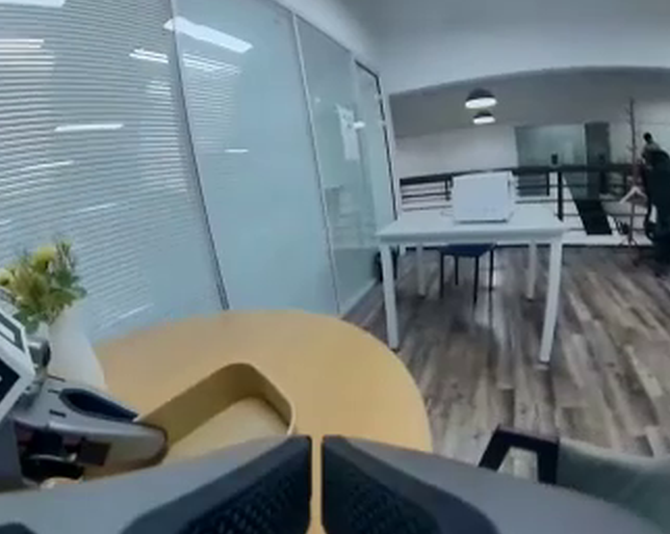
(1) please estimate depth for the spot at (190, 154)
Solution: about 1.26 m
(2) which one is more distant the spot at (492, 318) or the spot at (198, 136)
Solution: the spot at (492, 318)
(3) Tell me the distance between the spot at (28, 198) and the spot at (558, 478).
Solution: about 1.47 m
